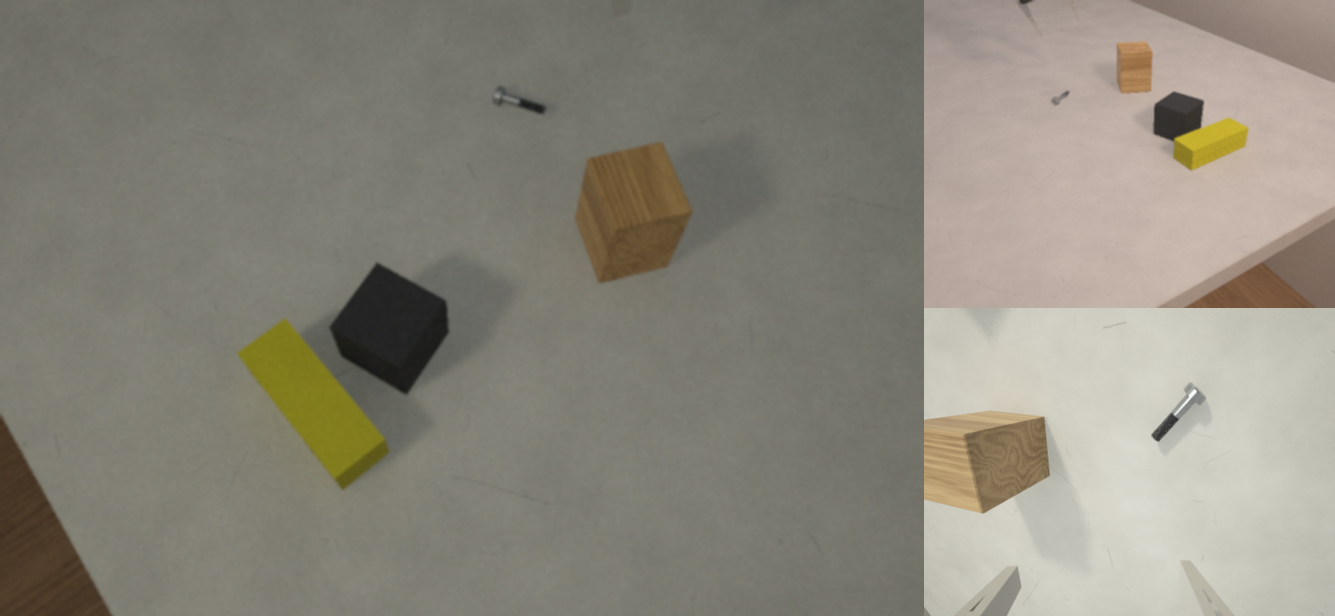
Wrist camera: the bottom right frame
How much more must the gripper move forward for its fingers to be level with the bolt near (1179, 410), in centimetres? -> 9 centimetres
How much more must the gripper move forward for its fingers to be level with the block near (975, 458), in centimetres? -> 7 centimetres
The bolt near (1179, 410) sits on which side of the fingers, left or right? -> right
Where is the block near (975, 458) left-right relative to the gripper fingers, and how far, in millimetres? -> left: 79 millimetres
